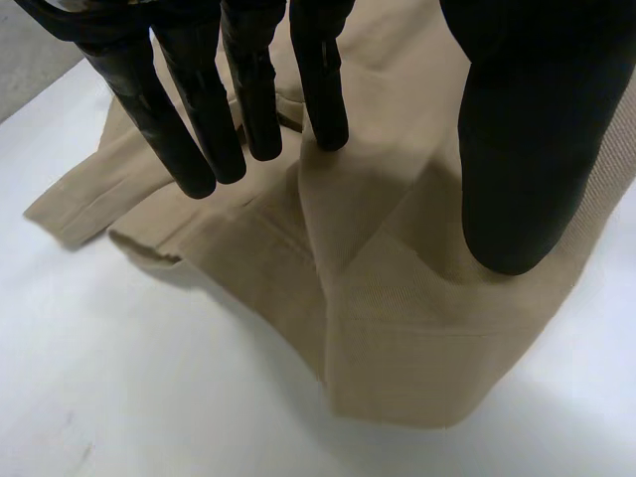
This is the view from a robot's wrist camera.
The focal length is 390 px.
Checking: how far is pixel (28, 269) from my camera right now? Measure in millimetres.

281

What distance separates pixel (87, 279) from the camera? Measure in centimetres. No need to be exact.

25

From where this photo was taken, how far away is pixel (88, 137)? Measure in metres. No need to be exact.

0.39

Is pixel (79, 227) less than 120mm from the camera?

nope

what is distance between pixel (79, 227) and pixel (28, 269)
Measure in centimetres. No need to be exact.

5

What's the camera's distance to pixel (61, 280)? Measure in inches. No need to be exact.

10

